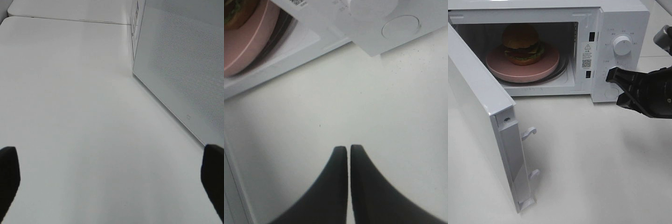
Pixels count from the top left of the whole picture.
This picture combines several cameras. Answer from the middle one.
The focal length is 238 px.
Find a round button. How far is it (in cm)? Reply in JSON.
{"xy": [400, 27], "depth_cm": 21.9}
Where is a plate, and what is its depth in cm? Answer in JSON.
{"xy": [233, 47], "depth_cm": 32.8}
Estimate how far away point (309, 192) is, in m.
0.08
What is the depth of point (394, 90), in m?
0.26
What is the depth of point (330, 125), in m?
0.28
